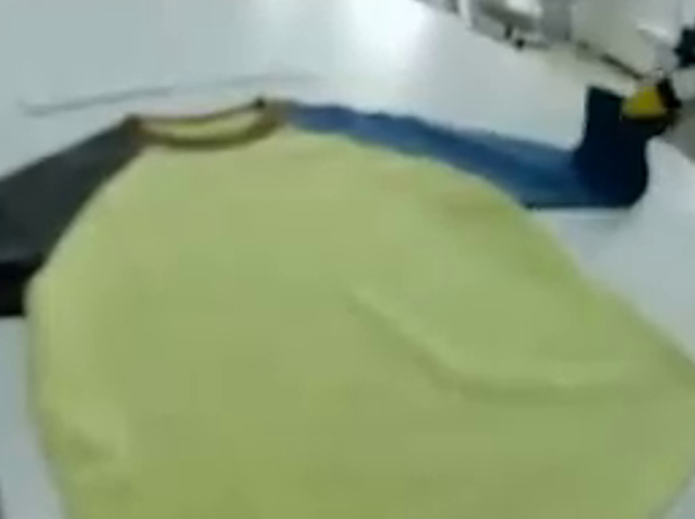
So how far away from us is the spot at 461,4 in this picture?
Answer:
2567 mm
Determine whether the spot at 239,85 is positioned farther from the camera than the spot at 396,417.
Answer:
yes
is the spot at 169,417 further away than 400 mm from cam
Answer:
no
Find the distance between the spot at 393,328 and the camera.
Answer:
300 mm
